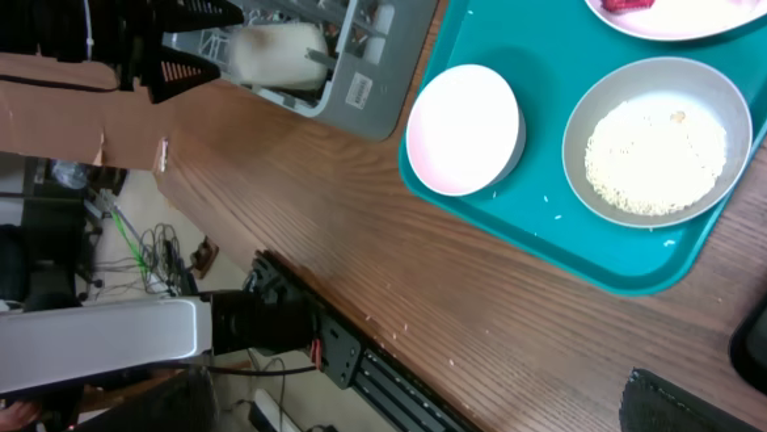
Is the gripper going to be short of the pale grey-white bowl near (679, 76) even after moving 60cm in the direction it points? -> no
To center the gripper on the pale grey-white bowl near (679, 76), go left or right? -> right
